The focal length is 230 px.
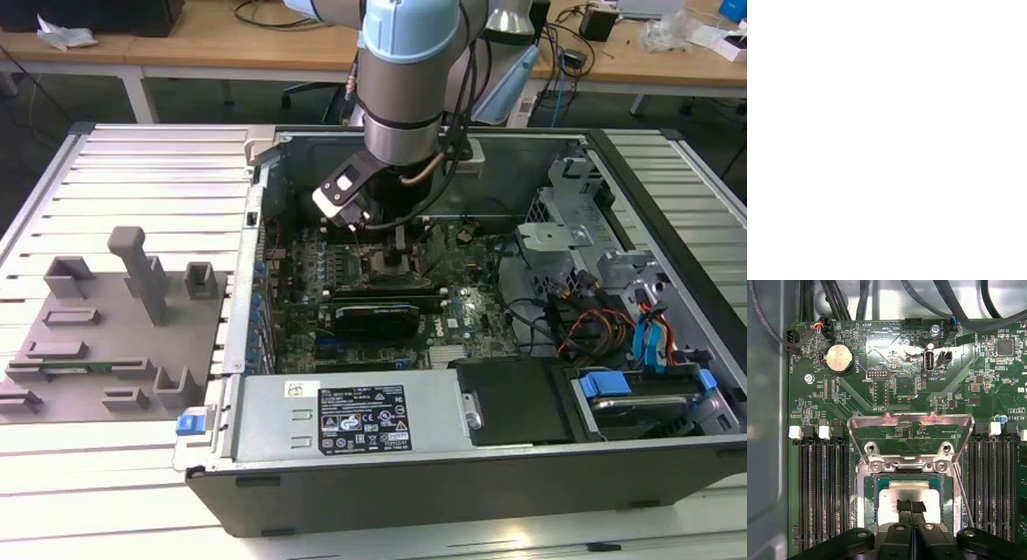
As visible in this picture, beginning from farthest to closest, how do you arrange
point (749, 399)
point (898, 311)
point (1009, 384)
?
point (898, 311) > point (1009, 384) > point (749, 399)

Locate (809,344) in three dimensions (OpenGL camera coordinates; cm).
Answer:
(-5.9, 5.7, -18.0)

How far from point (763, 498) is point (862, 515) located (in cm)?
6.8

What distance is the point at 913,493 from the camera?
0.531 ft

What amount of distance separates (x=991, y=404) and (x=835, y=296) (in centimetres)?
15.1

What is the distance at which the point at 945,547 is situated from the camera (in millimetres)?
90

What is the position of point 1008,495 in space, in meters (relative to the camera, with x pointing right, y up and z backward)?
(0.089, -0.055, -0.162)

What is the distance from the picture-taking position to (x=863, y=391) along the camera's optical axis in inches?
6.90

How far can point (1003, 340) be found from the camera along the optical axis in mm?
168

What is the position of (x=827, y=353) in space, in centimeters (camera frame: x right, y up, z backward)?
(-4.4, 4.9, -17.2)

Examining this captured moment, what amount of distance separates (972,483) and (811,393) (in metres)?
0.138

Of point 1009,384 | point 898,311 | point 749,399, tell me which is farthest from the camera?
point 898,311

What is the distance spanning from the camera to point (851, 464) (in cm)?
17.3

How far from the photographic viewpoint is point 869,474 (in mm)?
171

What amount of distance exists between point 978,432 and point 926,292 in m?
0.122

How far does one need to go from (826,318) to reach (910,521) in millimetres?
143

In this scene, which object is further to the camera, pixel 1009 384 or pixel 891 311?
pixel 891 311

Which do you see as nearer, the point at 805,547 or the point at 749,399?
the point at 749,399

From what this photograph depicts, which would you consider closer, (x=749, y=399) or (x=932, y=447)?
(x=749, y=399)

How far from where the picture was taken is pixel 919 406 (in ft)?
0.563

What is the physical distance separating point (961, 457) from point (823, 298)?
17.1 centimetres

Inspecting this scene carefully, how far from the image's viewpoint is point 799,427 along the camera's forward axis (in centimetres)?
16.0

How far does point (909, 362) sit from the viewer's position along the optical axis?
17.3 centimetres
